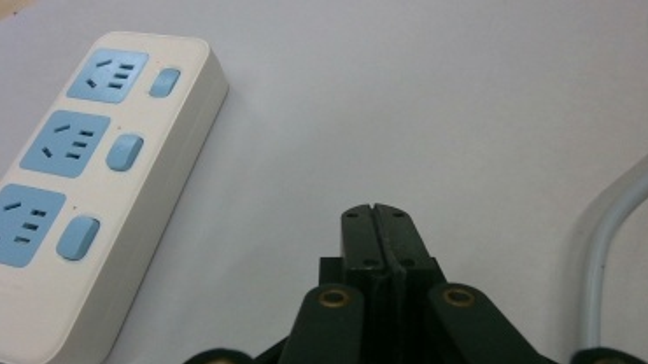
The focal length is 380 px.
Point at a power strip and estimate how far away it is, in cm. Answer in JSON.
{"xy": [76, 165], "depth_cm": 17.1}
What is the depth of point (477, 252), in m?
0.17
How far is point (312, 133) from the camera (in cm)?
20.1
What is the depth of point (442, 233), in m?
0.17
